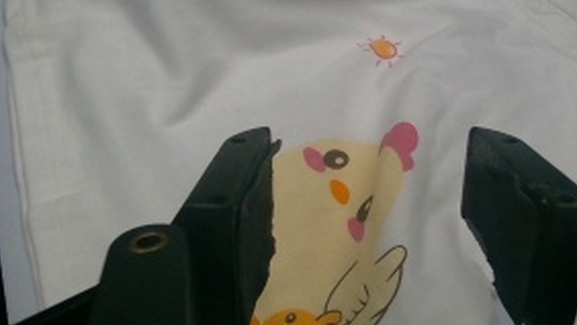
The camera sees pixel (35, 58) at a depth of 0.236 meters.
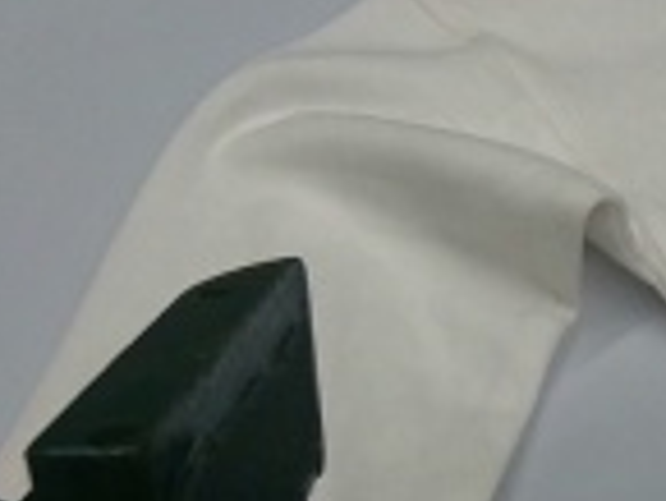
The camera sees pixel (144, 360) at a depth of 0.090 meters.
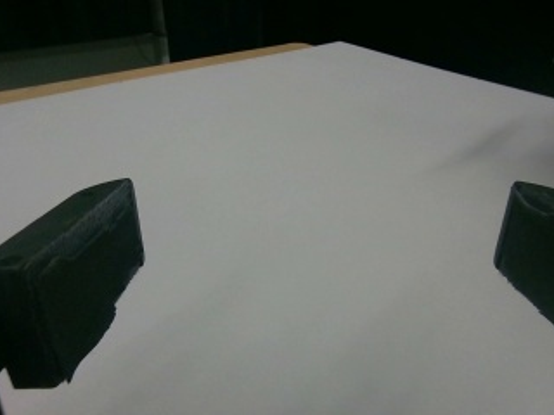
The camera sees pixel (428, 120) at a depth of 0.394 meters.
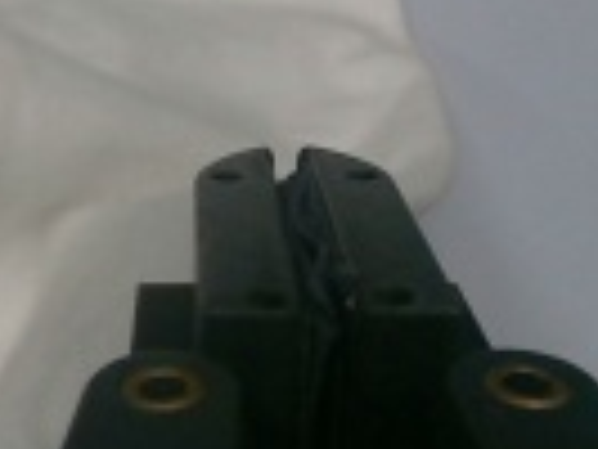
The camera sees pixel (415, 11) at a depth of 0.256 meters.
